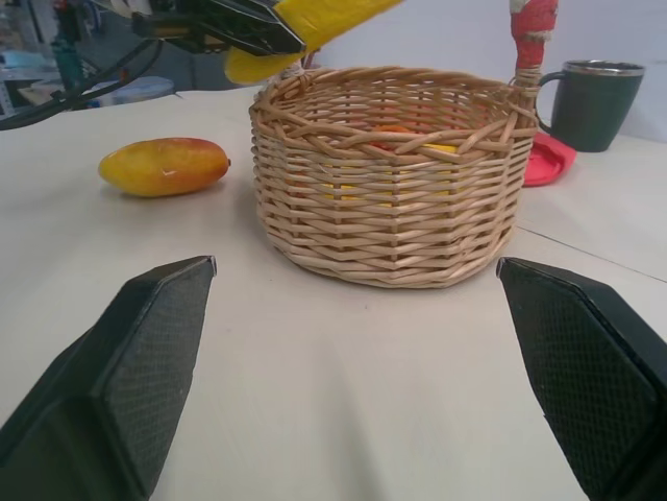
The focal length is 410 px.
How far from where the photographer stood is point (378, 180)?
22.8 centimetres

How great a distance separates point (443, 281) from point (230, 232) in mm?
165

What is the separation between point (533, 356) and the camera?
8.6 centimetres

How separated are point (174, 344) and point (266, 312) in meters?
0.162

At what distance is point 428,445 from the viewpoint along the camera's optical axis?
0.546ft

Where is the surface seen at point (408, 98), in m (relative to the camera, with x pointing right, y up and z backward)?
(0.074, 0.139, -0.379)

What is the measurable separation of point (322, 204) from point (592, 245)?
0.211 meters

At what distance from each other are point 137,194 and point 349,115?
203 mm

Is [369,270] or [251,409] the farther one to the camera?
[369,270]

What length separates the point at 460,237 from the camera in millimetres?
244

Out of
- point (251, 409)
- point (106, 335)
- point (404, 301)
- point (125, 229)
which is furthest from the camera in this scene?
point (125, 229)

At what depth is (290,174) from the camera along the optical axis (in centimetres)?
24.9

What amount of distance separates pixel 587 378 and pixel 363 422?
0.410 ft

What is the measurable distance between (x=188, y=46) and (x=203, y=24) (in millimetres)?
19

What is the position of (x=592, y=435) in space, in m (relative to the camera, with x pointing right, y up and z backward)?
(0.043, -0.030, -0.066)

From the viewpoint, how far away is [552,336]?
3.05 inches

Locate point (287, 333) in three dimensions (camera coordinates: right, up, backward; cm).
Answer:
(-2.2, -4.6, -22.3)

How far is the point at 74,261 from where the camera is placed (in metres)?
0.282

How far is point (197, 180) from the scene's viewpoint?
0.365 m

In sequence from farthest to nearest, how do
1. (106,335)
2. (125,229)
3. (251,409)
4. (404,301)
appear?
(125,229) → (404,301) → (251,409) → (106,335)

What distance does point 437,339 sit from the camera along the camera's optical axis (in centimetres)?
21.8

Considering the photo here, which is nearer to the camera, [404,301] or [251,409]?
[251,409]

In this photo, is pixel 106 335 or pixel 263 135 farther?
pixel 263 135
